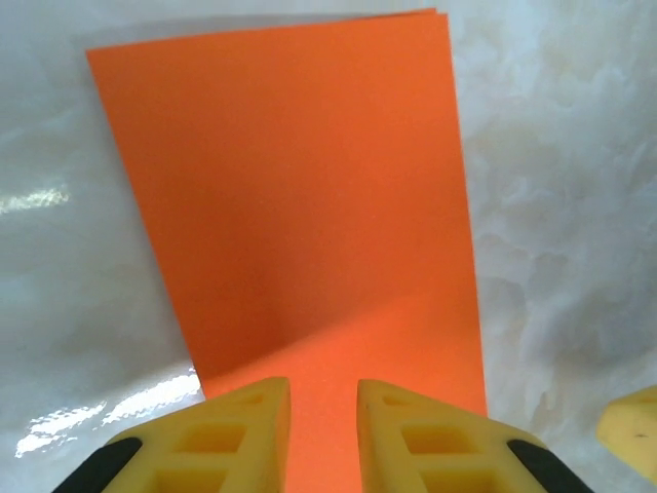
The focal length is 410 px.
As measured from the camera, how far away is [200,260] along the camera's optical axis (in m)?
0.10

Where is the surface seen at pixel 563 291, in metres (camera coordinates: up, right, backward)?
(-0.017, 0.098, -0.163)

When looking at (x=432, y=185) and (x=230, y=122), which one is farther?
(x=432, y=185)

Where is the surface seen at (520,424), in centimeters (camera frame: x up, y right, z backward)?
(-7.5, 8.5, -17.1)

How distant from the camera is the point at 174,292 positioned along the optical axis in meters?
0.10

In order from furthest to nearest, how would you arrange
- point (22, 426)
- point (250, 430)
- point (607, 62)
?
point (607, 62)
point (22, 426)
point (250, 430)

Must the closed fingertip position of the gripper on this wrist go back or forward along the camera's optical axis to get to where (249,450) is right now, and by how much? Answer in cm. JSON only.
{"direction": "back", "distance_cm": 3.2}

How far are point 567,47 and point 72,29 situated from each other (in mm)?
147

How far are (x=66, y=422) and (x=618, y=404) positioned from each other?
0.538ft

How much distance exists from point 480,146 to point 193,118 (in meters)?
0.09

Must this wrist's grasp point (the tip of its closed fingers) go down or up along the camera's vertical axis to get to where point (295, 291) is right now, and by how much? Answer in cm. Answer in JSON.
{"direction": "up", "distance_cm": 2.3}

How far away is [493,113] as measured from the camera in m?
0.13

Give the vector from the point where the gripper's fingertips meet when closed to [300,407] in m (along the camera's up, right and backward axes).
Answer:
(-0.014, -0.007, -0.029)

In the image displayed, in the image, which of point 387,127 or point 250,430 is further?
point 387,127

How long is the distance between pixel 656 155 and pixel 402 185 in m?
0.13

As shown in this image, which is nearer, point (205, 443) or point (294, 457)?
point (205, 443)

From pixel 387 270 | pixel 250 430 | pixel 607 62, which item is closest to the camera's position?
pixel 250 430

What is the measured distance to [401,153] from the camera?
11.8cm

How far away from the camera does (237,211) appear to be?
0.333 ft

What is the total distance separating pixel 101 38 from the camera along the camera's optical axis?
0.273 feet

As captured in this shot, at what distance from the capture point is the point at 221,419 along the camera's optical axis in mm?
71

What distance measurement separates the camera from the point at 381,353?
0.13m

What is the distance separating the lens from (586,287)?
0.17 meters

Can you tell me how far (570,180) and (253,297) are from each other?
0.13m

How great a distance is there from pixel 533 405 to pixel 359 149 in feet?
0.45

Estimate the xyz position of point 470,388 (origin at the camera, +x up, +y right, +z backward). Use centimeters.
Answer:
(-5.2, 5.6, -15.1)

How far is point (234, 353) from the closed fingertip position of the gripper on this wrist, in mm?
30
